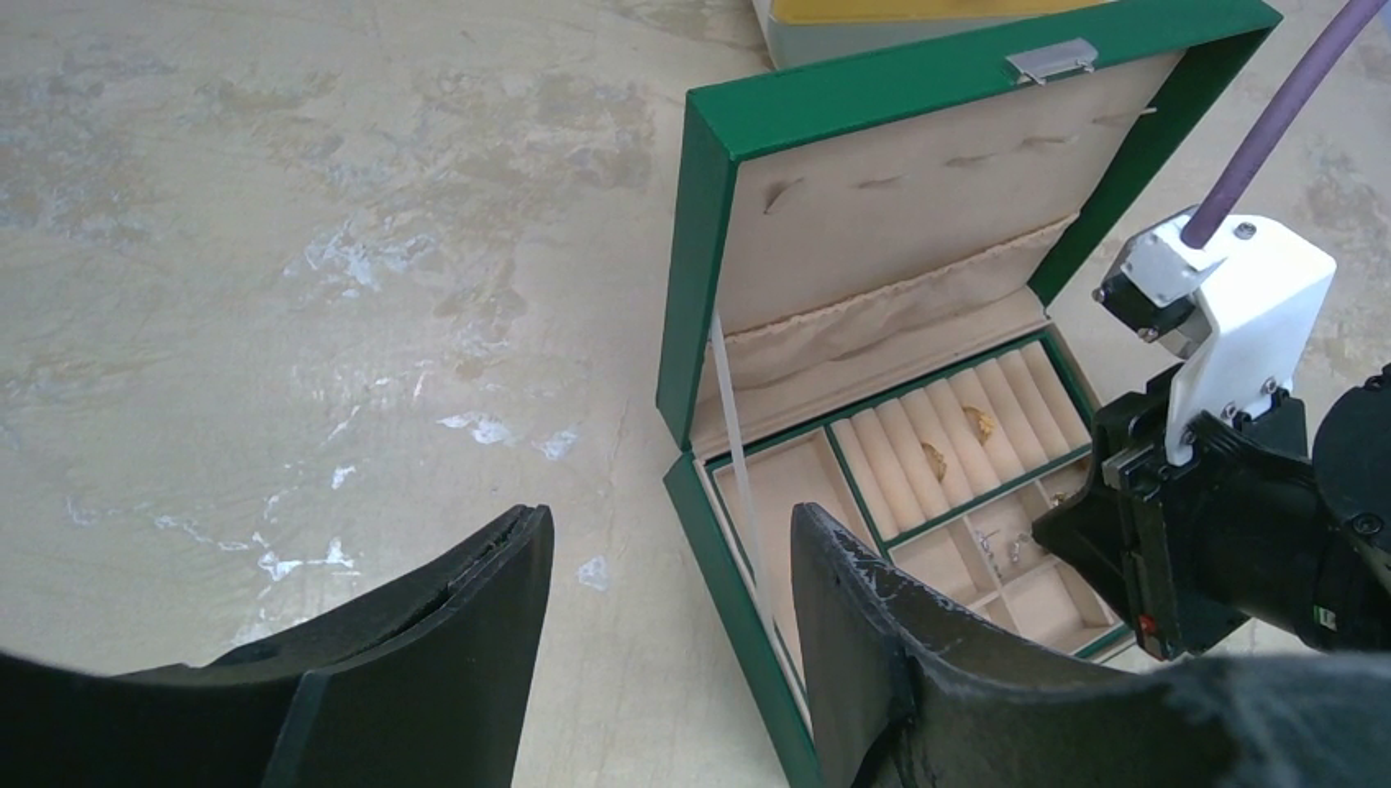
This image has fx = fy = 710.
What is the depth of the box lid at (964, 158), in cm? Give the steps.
Physical span: about 23.7 cm
Endpoints: (670, 278), (1263, 38)
Span in pixels = sqrt((1263 - 670)^2 + (278 - 38)^2) = 640 px
Distance = focal length * physical span / span in pixels = 710 * 23.7 / 640 = 26.3 cm
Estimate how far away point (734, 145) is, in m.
0.18
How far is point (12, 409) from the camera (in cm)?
32.3
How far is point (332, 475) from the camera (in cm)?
34.4
